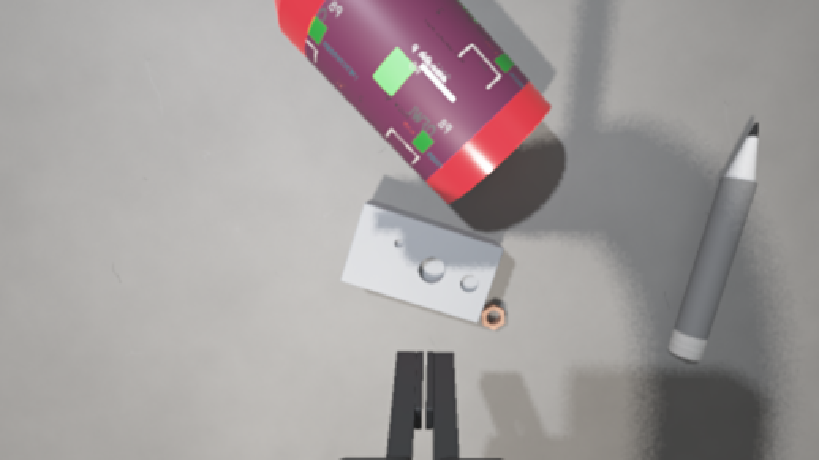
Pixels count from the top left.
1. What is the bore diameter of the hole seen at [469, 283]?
0.4 inches
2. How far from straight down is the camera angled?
8 deg
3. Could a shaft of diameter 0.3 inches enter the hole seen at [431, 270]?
yes
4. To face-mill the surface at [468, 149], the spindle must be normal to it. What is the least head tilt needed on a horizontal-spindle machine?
70 deg
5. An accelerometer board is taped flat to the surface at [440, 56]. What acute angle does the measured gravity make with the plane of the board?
82 deg
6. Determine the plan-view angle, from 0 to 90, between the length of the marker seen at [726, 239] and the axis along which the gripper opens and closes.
78 deg
